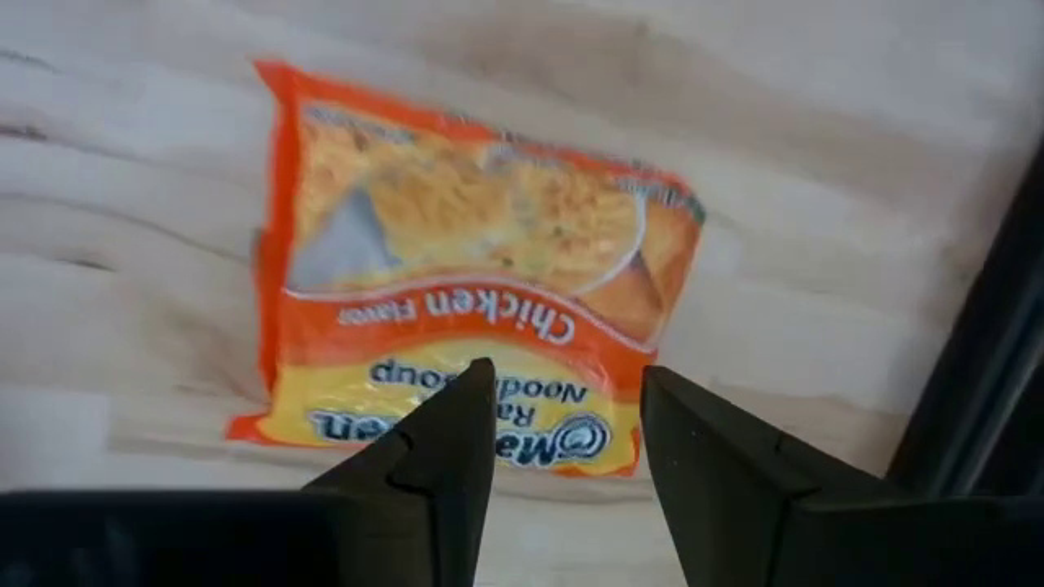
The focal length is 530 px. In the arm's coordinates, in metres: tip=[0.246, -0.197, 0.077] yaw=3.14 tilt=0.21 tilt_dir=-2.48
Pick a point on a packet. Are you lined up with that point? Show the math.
Packet: at (465, 279)
Spot straight below the gripper: (528, 316)
Offset right in the image: about -0.019 m
Offset up in the image: about 0.011 m
Image right, in the arm's axes = (cos(yaw), sin(yaw)) = (cos(3.14), sin(3.14)) = (-1.000, 0.002)
Image up, in the arm's axes = (-sin(yaw), cos(yaw)) = (-0.002, -1.000)
Move = offset right * image right + offset up * image up = -0.019 * (-1.000, 0.002) + 0.011 * (-0.002, -1.000) = (0.019, -0.011) m
Goal = tip + move = (0.246, -0.197) + (0.019, -0.011) = (0.265, -0.208) m
Length of the move = sqrt(0.019^2 + (-0.011)^2) = 0.022 m
Lined up (within 0.02 m)? 0.022 >= 0.02, so no
